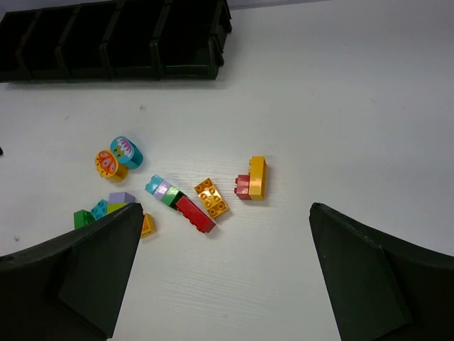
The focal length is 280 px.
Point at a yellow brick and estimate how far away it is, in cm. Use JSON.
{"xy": [257, 170], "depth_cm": 42.7}
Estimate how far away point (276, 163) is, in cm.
45.8
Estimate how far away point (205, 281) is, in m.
0.418
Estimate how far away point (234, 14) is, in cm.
61.0
